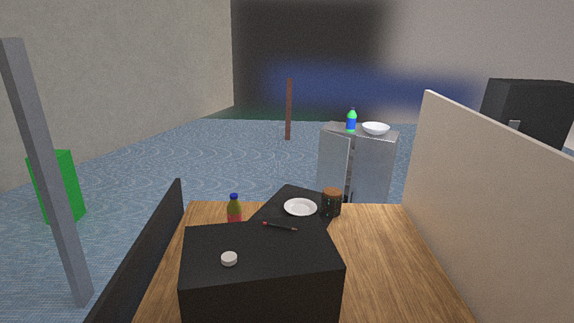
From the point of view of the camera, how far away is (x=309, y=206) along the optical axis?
143.6 centimetres

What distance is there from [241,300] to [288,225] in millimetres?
236

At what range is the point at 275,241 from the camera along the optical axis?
0.801 m

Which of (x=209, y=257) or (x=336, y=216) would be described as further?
(x=336, y=216)

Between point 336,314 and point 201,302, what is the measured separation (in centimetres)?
32.7

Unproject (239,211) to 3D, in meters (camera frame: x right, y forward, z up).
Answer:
(-0.178, 1.187, -0.187)

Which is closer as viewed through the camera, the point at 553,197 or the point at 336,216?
the point at 553,197

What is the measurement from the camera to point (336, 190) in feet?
4.483

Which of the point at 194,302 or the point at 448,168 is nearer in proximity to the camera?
the point at 194,302

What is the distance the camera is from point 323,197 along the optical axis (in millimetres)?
1347

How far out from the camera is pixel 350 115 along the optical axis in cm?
220.5

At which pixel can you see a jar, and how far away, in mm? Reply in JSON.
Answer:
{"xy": [331, 202], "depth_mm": 1328}

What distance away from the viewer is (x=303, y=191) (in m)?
1.570

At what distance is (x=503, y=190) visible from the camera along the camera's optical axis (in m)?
0.831

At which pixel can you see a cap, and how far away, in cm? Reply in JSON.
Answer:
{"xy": [229, 258], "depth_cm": 71.9}

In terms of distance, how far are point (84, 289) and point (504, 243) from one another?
2236 mm

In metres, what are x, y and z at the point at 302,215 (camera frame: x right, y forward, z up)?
(0.064, 1.355, -0.228)

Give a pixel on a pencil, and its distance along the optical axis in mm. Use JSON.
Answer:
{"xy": [278, 226], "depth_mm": 849}

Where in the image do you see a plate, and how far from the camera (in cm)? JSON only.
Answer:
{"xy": [300, 206], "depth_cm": 143.3}

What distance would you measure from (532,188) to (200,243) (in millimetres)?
795

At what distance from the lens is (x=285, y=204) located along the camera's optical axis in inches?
56.16
